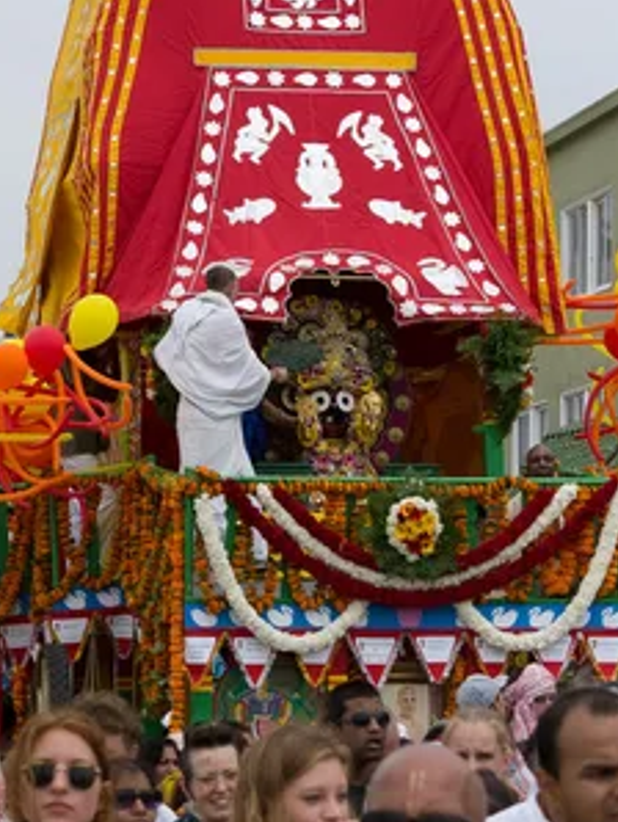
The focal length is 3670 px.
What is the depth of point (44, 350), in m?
22.844
